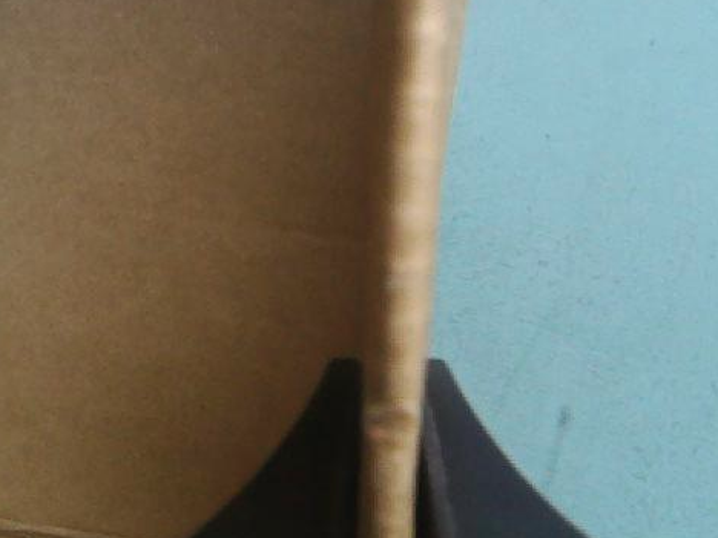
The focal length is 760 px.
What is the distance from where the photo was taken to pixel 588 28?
1.358ft

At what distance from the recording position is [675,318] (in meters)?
0.391

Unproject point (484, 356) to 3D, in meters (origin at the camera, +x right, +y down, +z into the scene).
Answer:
(0.062, 0.043, 0.376)

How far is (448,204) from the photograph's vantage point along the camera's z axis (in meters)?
0.388

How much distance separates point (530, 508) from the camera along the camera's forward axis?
8.1 cm

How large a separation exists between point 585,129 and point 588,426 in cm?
15.5

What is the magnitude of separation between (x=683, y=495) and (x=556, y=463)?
65mm

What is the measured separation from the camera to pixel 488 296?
38.2 cm

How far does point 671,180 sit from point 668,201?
0.012m

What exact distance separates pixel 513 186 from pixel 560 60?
0.259 feet

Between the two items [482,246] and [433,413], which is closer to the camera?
[433,413]

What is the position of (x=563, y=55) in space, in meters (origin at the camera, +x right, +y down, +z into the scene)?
(0.113, -0.118, 0.410)

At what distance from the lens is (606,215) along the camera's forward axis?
0.396 metres

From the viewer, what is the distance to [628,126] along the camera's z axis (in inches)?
16.00

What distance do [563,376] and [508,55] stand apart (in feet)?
0.568

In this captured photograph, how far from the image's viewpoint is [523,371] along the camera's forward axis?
377mm

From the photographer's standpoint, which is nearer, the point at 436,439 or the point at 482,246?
the point at 436,439

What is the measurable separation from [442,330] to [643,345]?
4.09 inches

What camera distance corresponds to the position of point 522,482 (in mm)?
84

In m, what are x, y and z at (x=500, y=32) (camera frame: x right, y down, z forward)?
(0.078, -0.130, 0.408)

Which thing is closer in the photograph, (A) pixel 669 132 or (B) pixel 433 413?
(B) pixel 433 413
